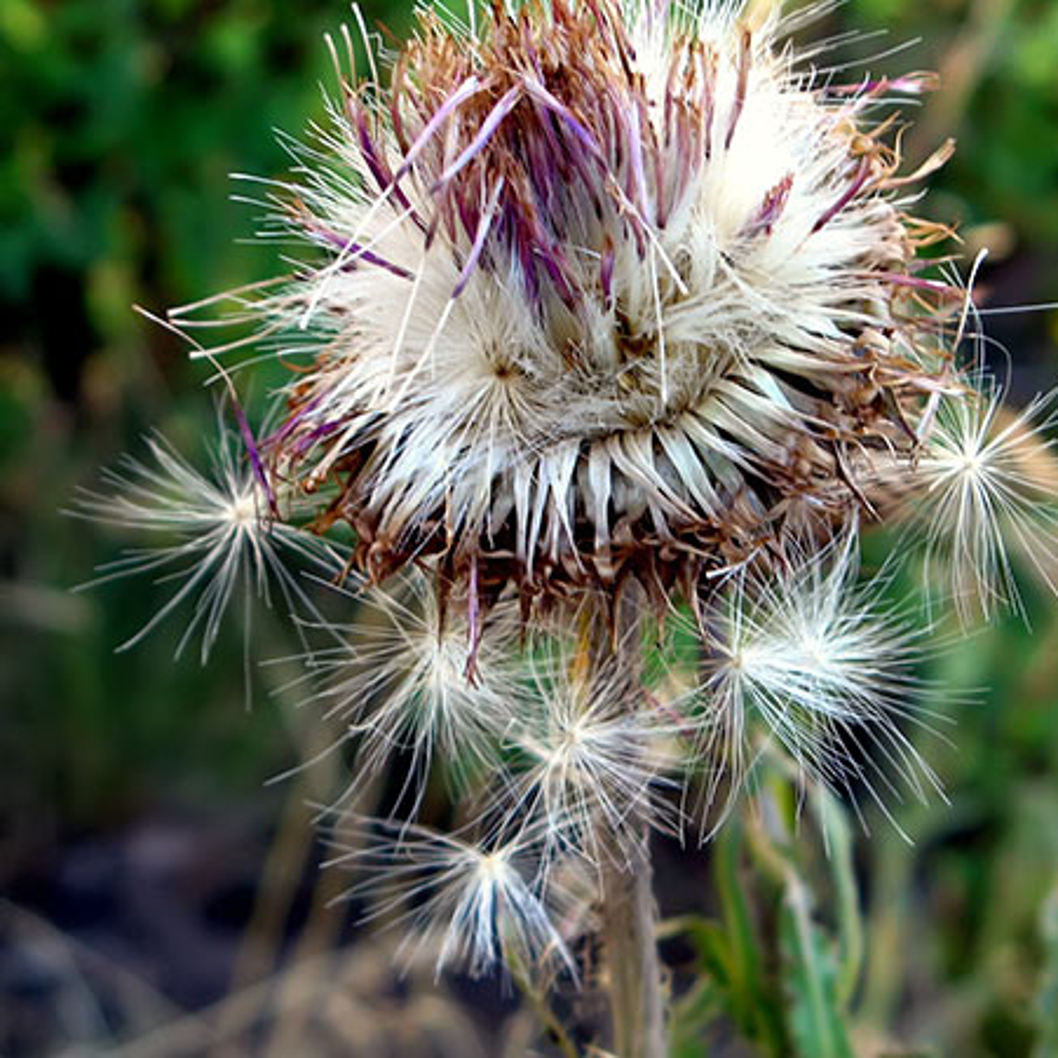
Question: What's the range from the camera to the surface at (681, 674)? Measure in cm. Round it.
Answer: Around 17 centimeters.

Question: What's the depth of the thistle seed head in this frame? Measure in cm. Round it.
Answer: Close to 16 centimeters.

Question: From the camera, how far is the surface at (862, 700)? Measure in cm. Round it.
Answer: Maybe 17 centimeters.

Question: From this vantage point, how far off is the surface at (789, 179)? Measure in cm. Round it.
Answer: The surface at (789, 179) sits about 17 centimeters away.

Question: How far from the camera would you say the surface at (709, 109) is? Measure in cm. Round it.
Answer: That's 17 centimeters.

